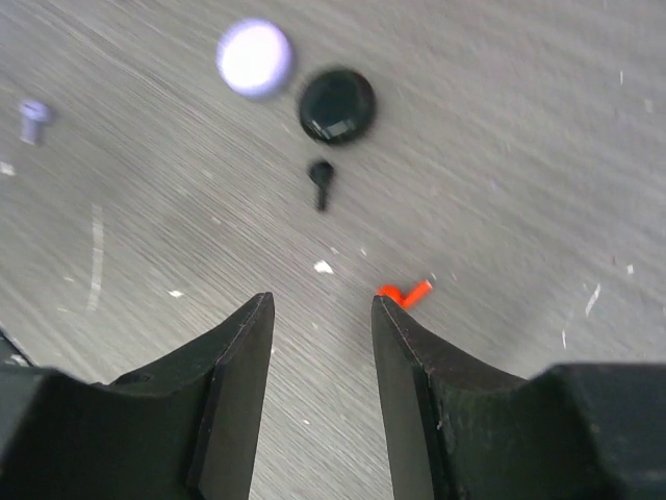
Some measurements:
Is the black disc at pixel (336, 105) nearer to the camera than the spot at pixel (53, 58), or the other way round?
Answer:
the black disc at pixel (336, 105)
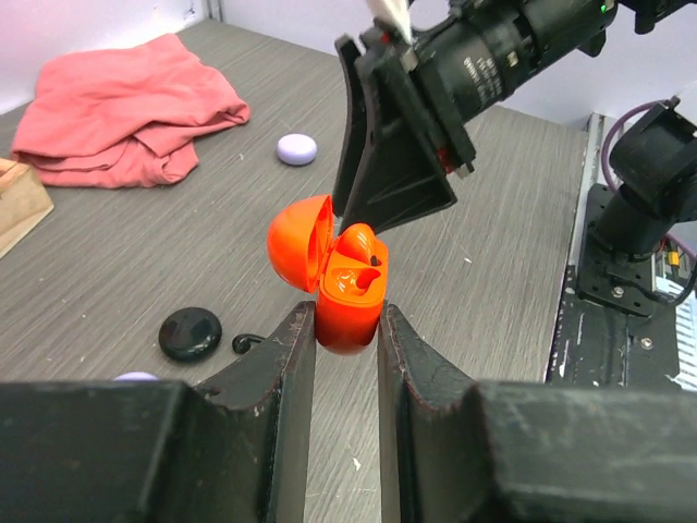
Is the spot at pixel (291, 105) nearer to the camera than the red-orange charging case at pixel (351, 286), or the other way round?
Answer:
the red-orange charging case at pixel (351, 286)
